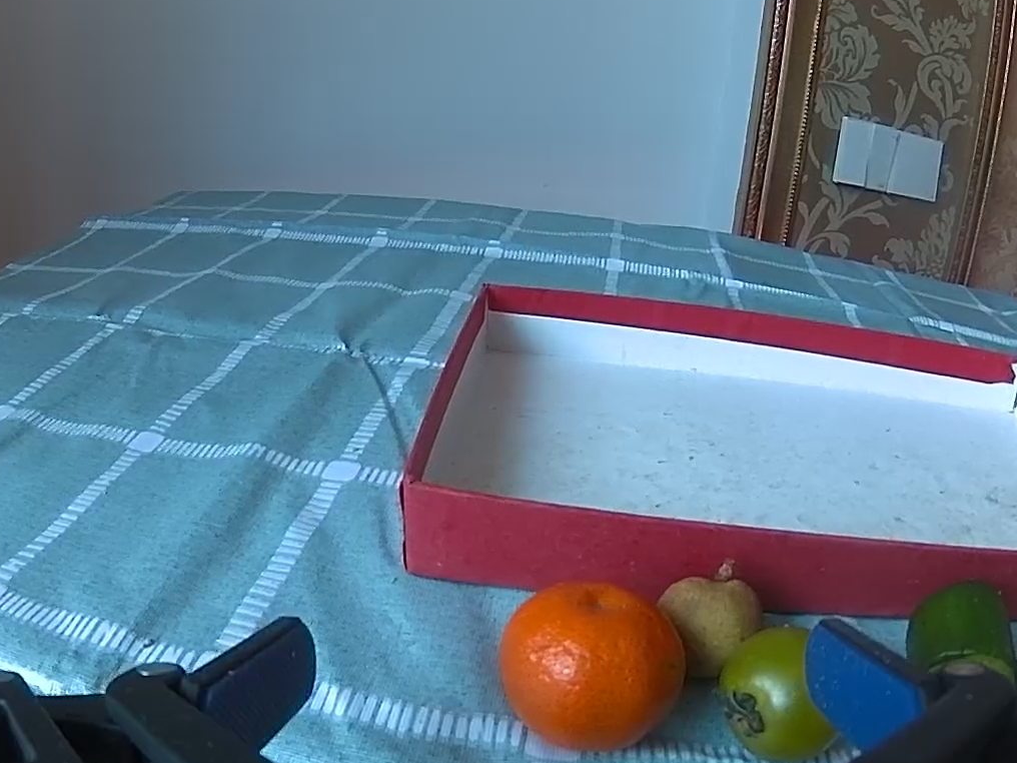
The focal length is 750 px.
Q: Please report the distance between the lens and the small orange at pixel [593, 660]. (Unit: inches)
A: 6 in
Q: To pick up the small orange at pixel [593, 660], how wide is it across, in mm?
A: 43 mm
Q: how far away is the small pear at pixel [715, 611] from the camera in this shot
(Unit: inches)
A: 7 in
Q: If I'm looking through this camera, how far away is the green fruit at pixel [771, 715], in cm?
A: 16 cm
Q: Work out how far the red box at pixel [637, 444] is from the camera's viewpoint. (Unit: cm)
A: 31 cm
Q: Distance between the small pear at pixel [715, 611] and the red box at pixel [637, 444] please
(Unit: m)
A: 0.13 m
